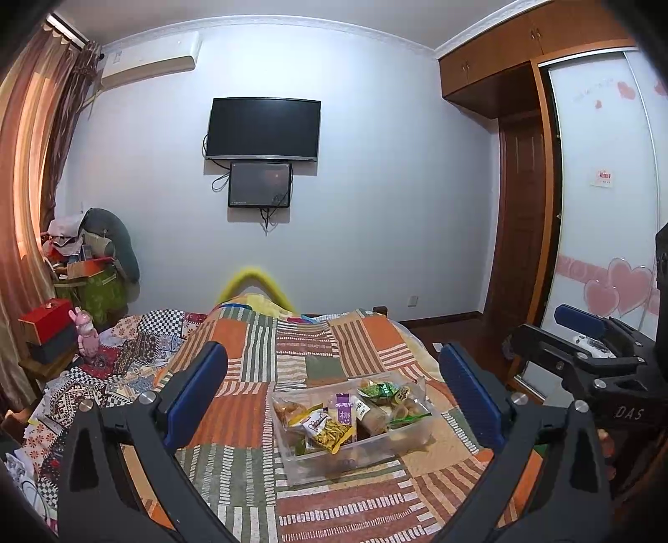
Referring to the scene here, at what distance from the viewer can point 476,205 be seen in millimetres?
2045

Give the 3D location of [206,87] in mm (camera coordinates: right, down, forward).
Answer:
(-886, -1263, 1275)

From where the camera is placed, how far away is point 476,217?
2072 mm

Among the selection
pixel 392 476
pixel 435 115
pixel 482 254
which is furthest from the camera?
pixel 482 254

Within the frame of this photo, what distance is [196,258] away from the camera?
1.552 m

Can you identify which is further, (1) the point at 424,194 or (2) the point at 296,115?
(1) the point at 424,194

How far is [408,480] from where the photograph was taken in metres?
0.273

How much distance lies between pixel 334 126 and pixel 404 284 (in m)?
1.324

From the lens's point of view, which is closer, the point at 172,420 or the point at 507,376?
the point at 172,420

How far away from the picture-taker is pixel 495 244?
82.35 inches

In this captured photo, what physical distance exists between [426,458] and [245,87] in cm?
201.9

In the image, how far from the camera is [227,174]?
1484 millimetres

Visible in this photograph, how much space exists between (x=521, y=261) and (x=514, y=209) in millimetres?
461

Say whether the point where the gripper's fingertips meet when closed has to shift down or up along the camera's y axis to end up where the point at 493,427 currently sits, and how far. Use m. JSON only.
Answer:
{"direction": "down", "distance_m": 0.018}

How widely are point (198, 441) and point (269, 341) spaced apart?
1.479 ft

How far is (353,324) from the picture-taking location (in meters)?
0.933

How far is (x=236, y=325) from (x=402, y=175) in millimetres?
1572

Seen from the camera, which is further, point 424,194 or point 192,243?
point 424,194

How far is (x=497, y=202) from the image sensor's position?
79.80 inches

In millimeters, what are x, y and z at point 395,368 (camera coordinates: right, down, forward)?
(181, 291, 709)

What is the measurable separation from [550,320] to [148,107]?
289.9cm

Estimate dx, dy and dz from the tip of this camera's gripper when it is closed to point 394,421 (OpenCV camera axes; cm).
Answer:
(9.5, 20.3, 21.6)

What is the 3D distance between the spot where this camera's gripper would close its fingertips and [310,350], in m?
0.677

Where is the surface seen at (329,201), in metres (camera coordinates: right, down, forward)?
(-0.036, -0.464, 1.708)

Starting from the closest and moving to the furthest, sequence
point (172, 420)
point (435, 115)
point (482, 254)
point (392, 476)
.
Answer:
point (172, 420), point (392, 476), point (435, 115), point (482, 254)

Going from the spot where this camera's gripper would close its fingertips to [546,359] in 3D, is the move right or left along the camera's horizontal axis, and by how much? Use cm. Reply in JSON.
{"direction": "right", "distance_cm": 11.4}

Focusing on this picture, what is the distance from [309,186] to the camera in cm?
164.7
